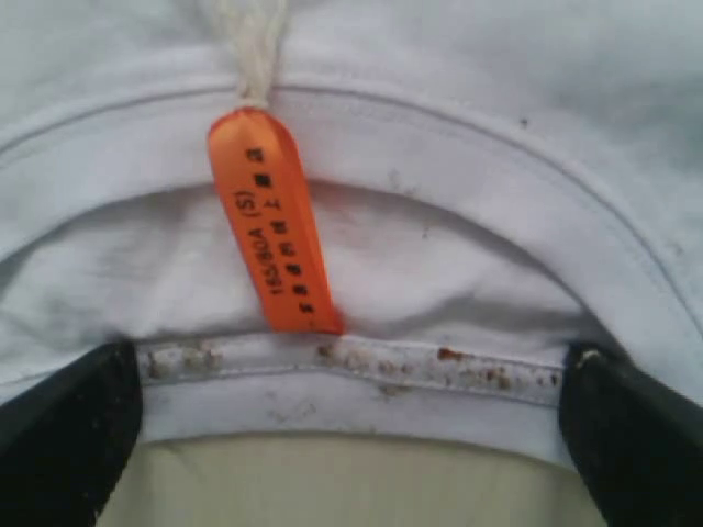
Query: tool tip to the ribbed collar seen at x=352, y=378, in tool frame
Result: Go 0.1cm to the left, 0.3cm up and 0.3cm back.
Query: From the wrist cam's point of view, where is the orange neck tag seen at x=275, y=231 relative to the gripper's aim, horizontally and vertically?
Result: Move 1.4cm to the left and 4.1cm up.
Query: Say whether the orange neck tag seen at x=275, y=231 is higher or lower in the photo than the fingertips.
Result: The orange neck tag seen at x=275, y=231 is higher in the photo.
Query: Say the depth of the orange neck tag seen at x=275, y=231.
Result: That's 9.2cm.
